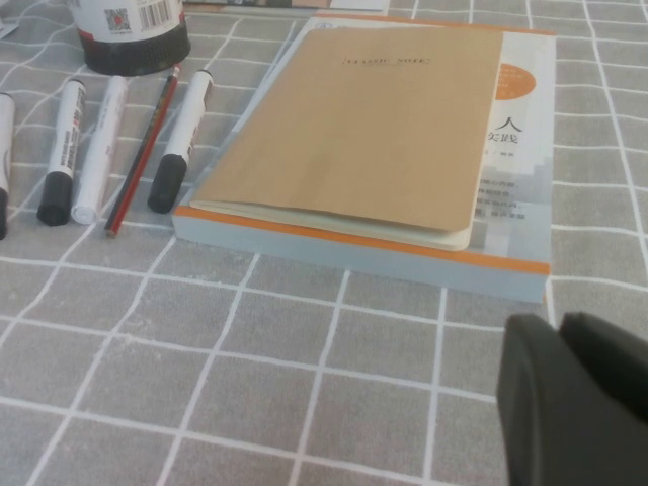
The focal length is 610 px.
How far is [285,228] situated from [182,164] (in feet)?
0.297

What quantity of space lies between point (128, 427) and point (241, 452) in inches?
1.85

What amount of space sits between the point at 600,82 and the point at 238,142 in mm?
264

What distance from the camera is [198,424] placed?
0.797ft

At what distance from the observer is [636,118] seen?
397 millimetres

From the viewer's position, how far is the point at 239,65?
46.4 centimetres

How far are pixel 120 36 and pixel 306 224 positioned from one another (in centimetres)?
23.7

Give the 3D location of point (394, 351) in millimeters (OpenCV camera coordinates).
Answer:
(34, 45, 266)

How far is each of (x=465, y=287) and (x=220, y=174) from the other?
0.139 m

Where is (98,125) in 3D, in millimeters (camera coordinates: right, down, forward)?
(-137, -79, 389)

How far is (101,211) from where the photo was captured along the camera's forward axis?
342 mm

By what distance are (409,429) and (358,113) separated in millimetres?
190

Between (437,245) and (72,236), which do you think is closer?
(437,245)

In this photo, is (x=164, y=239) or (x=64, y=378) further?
(x=164, y=239)

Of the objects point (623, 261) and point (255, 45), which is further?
point (255, 45)

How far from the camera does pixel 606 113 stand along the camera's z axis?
40.2 cm

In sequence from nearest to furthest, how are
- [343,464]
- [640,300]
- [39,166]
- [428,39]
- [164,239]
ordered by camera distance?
[343,464]
[640,300]
[164,239]
[39,166]
[428,39]

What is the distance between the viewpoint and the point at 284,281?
0.298 metres

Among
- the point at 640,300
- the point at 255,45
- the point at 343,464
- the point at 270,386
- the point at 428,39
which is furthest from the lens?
the point at 255,45

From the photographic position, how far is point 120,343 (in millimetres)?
273

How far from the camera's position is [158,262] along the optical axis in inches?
12.21

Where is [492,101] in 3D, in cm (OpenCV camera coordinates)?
(10.3, -8.7, 36.0)

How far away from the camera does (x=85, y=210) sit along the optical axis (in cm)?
32.9
